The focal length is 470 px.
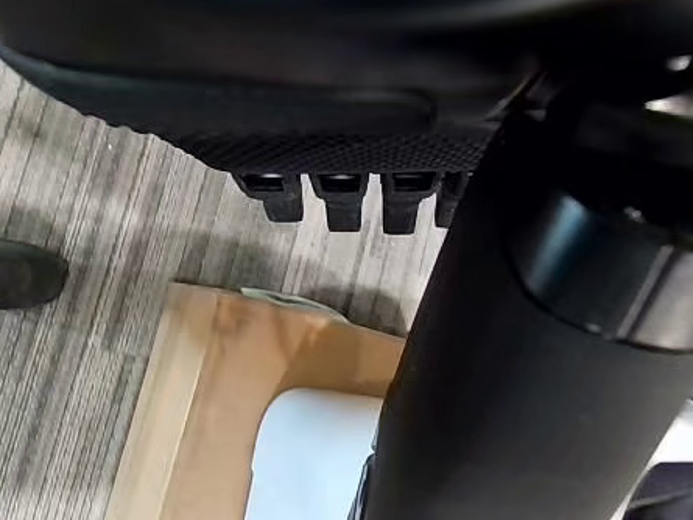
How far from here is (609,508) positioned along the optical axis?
0.257 feet

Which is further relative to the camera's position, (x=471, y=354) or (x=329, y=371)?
(x=329, y=371)

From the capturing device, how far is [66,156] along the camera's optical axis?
49.3cm

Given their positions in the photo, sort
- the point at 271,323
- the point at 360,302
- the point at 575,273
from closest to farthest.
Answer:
the point at 575,273 → the point at 271,323 → the point at 360,302

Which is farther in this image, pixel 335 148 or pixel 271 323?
pixel 271 323

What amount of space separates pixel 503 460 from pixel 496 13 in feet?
0.214

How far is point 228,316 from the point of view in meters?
0.397

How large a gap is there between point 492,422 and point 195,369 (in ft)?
1.185

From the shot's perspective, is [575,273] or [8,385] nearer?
[575,273]

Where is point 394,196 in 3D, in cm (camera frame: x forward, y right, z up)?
(13.7, 1.4, 1.8)

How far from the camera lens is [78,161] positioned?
49.8 centimetres

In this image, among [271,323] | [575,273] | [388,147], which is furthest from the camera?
[271,323]

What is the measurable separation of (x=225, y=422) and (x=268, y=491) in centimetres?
6.5

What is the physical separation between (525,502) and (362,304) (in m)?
0.587

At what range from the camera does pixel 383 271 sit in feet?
2.232

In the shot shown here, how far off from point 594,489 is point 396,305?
0.621m

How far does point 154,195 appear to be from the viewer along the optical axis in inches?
20.93

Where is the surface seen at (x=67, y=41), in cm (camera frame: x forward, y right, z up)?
(5.6, -3.1, 2.5)

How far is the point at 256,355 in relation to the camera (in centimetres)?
40.7

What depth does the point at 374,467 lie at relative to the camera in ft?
0.339

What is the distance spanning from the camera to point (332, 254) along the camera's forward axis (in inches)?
25.11

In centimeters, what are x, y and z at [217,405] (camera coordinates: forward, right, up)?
(39.4, -10.4, -11.8)

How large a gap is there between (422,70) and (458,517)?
77 mm
